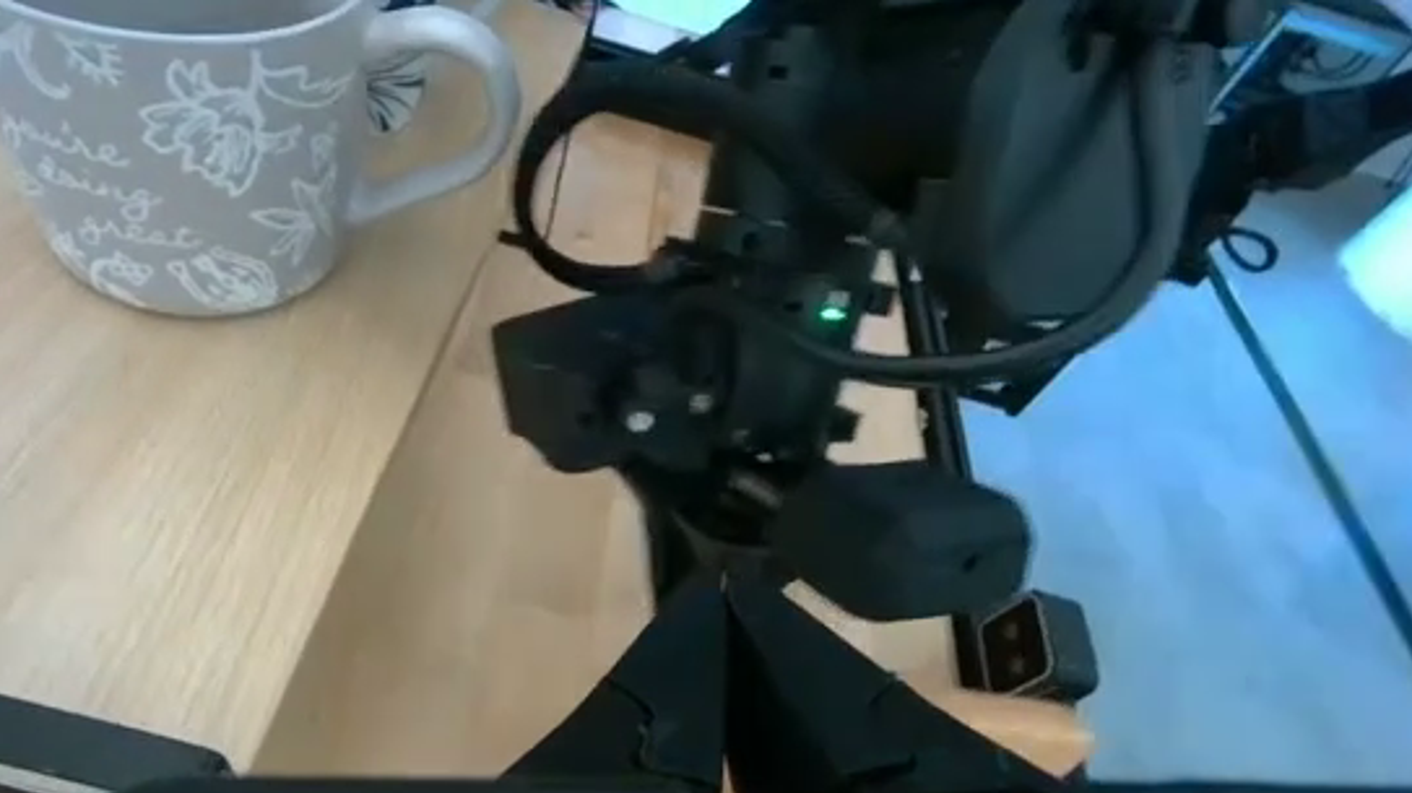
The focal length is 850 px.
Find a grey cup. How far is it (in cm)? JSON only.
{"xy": [175, 105], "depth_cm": 18.7}
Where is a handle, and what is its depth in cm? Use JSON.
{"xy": [451, 40], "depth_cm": 21.6}
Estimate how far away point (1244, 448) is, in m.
2.031
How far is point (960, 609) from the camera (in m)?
0.209
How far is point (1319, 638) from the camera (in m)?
1.695
